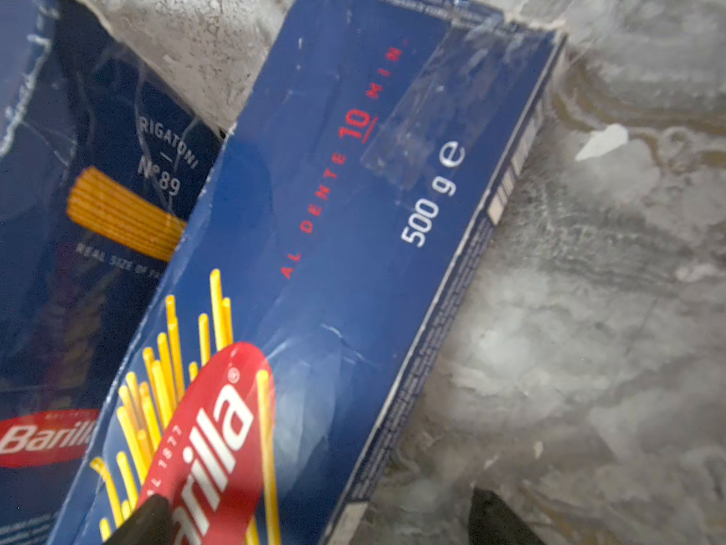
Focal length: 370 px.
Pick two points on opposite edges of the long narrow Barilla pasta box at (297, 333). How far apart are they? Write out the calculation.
Physical size ≈ 7.0 cm
Opposite edges: (166, 273), (420, 390)
Size in the image = √((420 - 166)² + (390 - 273)²) = 280 px
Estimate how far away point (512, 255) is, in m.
0.10
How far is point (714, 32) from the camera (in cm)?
9.6
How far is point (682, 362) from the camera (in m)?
0.09
